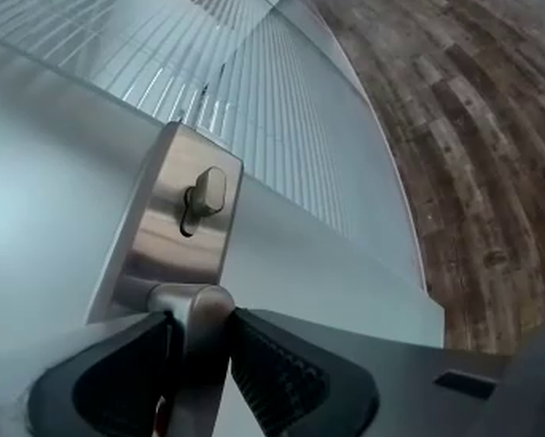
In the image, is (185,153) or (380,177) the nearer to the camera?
(185,153)

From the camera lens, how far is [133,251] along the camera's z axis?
106 millimetres

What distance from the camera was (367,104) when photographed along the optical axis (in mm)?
1284

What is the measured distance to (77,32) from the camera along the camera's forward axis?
0.642 feet

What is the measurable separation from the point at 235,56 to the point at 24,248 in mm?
535

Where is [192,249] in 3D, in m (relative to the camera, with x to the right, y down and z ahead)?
(-0.043, 0.018, 0.126)

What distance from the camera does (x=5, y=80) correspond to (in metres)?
0.12

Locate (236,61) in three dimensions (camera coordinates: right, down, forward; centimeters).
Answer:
(-6.0, -34.2, 46.1)

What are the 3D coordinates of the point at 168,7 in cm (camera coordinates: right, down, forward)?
(-19.0, -45.7, 36.8)

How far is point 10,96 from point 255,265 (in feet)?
1.10

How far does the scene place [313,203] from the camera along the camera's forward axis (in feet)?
1.49

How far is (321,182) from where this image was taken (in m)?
0.51

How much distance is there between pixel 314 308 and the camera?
14.56 inches

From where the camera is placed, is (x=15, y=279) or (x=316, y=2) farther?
(x=316, y=2)

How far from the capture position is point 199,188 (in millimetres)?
123

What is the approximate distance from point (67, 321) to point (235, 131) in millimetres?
333

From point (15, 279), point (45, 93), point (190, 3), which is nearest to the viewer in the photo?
point (15, 279)

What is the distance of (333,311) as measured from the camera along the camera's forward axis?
0.40m

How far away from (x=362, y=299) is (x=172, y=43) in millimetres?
600

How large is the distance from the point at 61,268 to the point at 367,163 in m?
0.85

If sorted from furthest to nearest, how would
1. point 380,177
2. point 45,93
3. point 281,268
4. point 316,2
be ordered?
1. point 316,2
2. point 380,177
3. point 281,268
4. point 45,93

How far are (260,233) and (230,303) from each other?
0.23m

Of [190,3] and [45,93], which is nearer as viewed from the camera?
[45,93]
